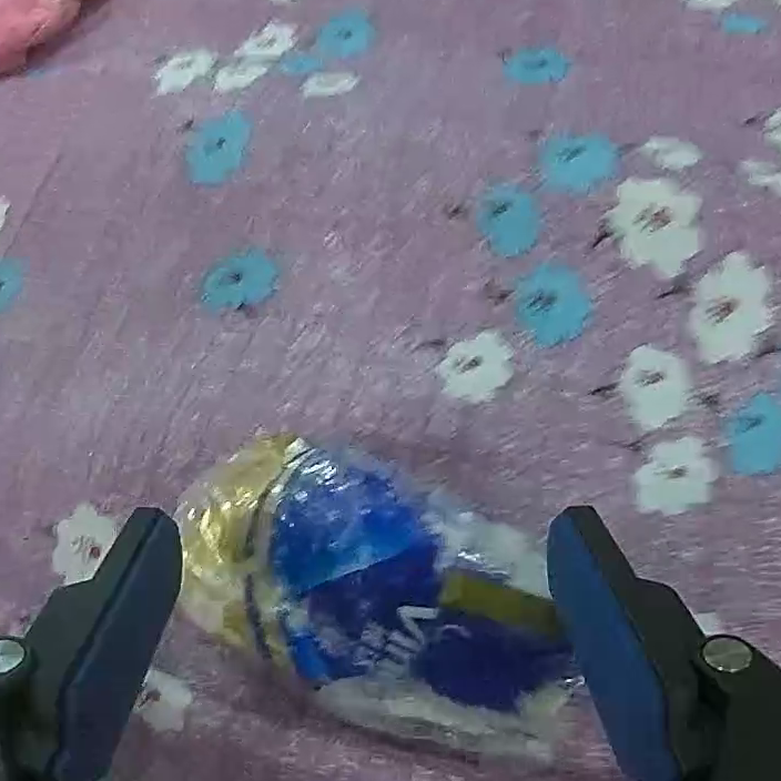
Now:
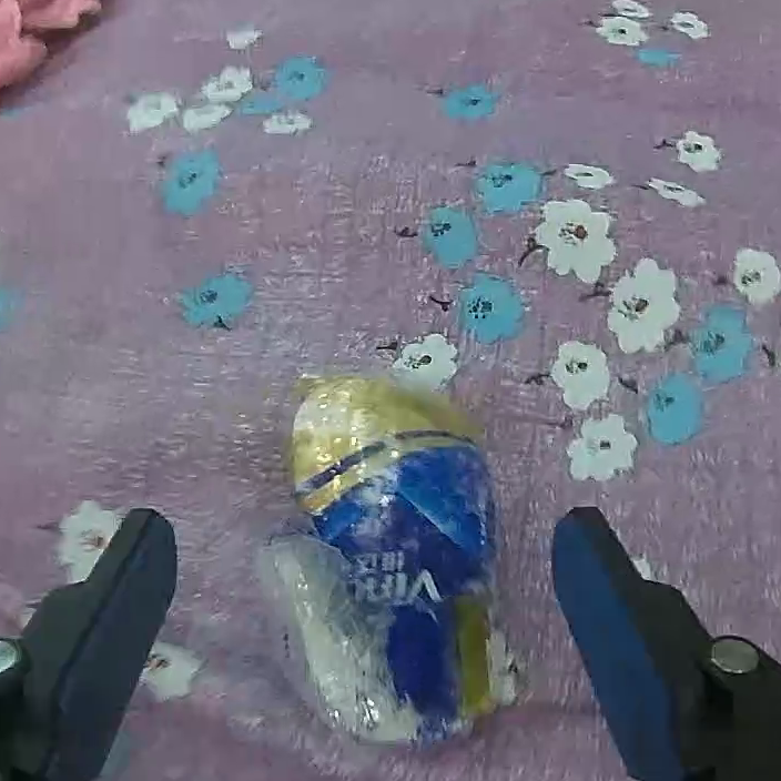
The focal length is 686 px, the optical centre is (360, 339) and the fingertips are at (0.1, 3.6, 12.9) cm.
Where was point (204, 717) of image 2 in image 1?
[221, 719]
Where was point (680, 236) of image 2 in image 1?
[772, 228]
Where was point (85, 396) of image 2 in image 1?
[91, 386]
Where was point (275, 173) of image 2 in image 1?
[313, 139]
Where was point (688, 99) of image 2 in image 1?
[779, 71]
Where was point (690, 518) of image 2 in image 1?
[769, 567]
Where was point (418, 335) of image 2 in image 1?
[468, 332]
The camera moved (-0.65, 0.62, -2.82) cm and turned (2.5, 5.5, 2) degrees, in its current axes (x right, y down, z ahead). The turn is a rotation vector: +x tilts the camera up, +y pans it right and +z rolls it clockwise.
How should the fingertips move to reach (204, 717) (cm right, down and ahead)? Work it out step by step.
Match in image 1: (221, 719)
Lens distortion: too large to triangulate
Depth ≈ 15.1 cm
Right of the camera ≈ -3.9 cm
Down from the camera ≈ 9.5 cm
From the fingertips = (right, down, depth) - fingertips = (-3.9, 9.5, 15.1) - (0.1, 3.6, 12.9) = (-4.0, 5.9, 2.2) cm
Is that point where the fingertips would close? no
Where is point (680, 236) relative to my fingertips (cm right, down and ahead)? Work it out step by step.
Match in image 1: (772, 228)
Lens distortion: too large to triangulate
Depth ≈ 20.4 cm
Right of the camera ≈ 10.4 cm
Down from the camera ≈ -3.3 cm
From the fingertips = (right, down, depth) - fingertips = (10.4, -3.3, 20.4) - (0.1, 3.6, 12.9) = (10.3, -6.9, 7.5) cm
Is that point where the fingertips would close? no
